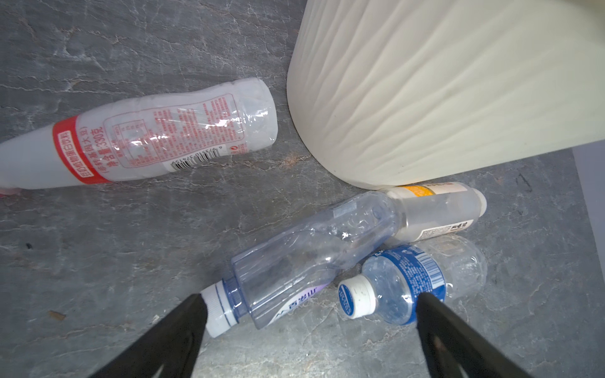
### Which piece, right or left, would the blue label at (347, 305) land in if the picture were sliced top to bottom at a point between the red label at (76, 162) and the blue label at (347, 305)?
right

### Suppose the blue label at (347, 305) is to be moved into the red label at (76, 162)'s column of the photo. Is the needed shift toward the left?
yes

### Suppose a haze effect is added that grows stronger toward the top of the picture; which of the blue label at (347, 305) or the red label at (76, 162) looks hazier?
the red label

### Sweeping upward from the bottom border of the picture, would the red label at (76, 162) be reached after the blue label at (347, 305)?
yes

